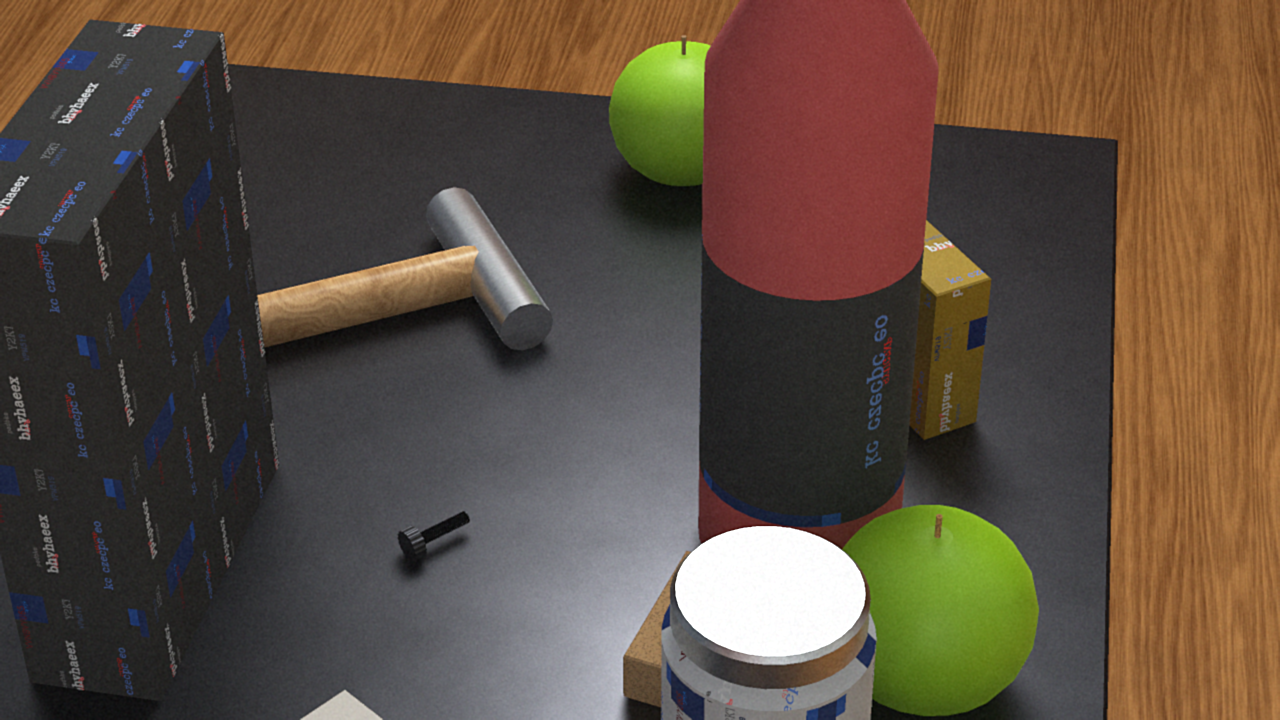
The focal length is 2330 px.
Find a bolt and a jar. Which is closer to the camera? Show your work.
Bolt: at (419, 540), depth ~ 99.4 cm
Jar: at (767, 631), depth ~ 74.8 cm
Comparison: 74.8 < 99.4
Closer: jar
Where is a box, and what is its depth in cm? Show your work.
Position in the image: (126, 357)
Edge pixels: (139, 24), (139, 697)
Size in the image = 697 - 24 = 673 px
True size ~ 26.8 cm
Depth = focal length * true size / size in the image = 2330 * 26.8 / 673 = 92.8 cm
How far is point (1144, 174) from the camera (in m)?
2.37
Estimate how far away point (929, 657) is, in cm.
88.0
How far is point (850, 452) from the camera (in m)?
0.94
